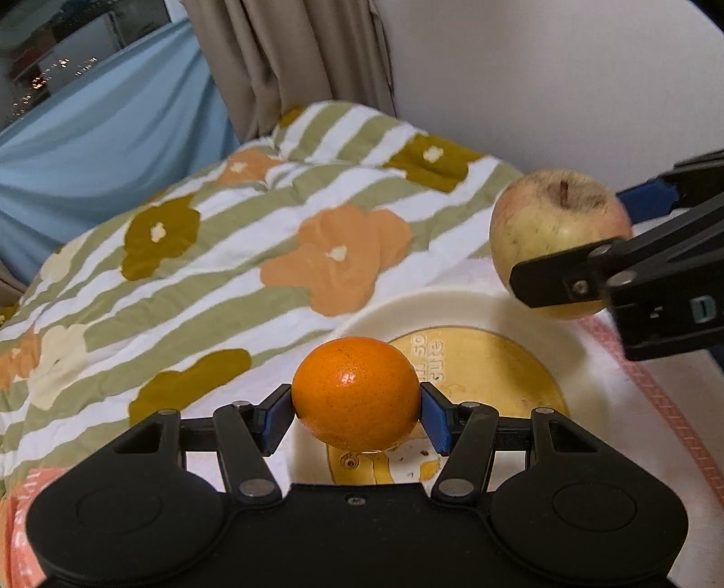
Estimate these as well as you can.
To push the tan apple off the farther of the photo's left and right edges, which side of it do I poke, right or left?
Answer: right
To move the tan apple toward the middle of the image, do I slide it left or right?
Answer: left
